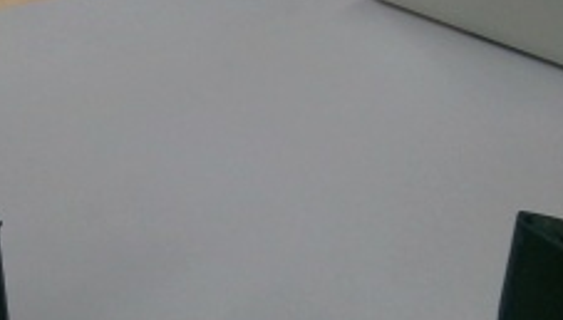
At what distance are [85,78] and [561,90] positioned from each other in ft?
0.98

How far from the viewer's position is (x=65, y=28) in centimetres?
35.7

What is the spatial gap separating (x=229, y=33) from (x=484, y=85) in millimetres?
170

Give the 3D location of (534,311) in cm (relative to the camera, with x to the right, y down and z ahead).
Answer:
(4.0, 2.5, 9.2)

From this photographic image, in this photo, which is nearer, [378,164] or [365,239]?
[365,239]

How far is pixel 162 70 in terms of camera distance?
1.076 ft

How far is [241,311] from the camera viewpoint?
0.19 meters

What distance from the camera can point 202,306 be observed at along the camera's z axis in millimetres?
188

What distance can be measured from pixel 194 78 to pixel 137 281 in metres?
0.16

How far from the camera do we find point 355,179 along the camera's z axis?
266mm

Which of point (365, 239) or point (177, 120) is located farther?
point (177, 120)

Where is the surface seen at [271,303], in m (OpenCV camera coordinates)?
(-0.004, 0.052, 0.195)

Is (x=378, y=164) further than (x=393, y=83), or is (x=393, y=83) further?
(x=393, y=83)

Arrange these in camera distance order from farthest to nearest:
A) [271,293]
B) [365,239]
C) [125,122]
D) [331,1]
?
[331,1] → [125,122] → [365,239] → [271,293]

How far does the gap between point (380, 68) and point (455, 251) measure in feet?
0.55

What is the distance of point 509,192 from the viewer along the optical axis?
277 millimetres

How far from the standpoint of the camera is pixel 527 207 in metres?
0.27

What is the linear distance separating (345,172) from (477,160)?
0.07m

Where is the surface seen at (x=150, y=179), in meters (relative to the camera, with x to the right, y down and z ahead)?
(-0.060, 0.009, 0.241)

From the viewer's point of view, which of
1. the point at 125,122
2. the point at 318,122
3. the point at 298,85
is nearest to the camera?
the point at 125,122

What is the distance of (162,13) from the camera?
398 millimetres

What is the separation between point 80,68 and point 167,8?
11.5 centimetres

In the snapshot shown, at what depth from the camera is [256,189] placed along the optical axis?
0.25 metres
